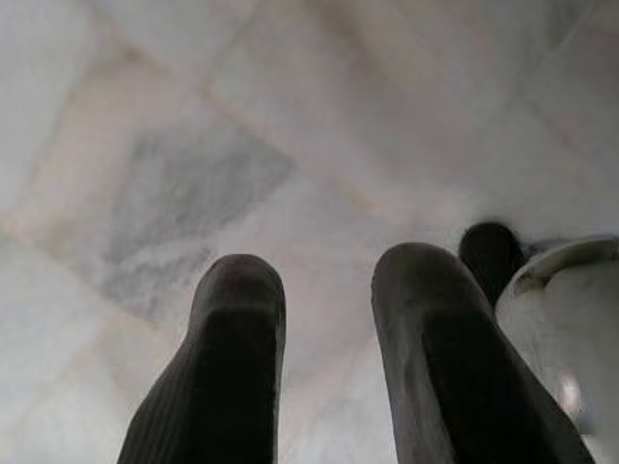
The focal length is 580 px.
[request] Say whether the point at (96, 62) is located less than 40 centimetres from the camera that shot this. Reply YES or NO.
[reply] NO
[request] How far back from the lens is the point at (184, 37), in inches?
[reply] about 25.7 inches
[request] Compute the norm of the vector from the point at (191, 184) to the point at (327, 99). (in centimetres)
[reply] about 18.1 centimetres
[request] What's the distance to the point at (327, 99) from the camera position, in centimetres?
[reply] about 64.3 centimetres
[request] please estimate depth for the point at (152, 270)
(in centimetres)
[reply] about 66.1 centimetres
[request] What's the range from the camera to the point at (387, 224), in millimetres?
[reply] about 641 millimetres
